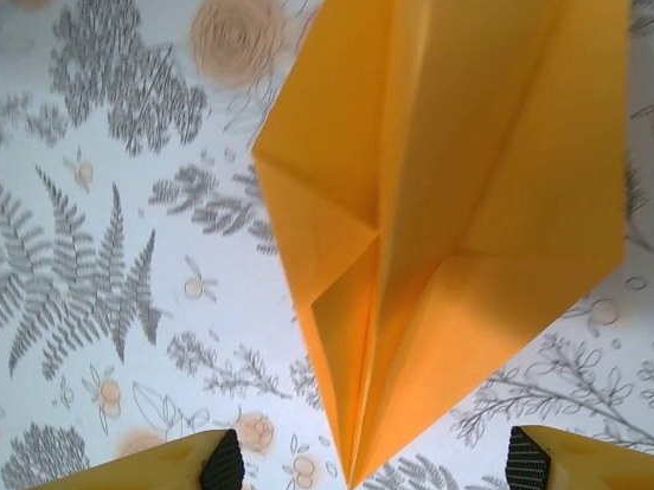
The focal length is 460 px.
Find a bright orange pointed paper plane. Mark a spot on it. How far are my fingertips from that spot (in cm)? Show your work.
Where the fingertips would meet: at (375, 449), depth ≈ 9.3 cm
Bright orange pointed paper plane: at (438, 152), depth ≈ 13.1 cm
Ahead = object depth - fingertip depth = 13.1 - 9.3 = 3.8 cm
Right of the fingertips ≈ 1.8 cm
Down from the fingertips ≈ -7.0 cm
Total distance = sqrt(ahead^2 + right^2 + down^2) = sqrt(3.8^2 + 1.8^2 + (-7.0)^2) = 8.2 cm
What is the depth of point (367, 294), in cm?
14.9
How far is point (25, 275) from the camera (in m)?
0.218
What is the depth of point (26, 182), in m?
0.213
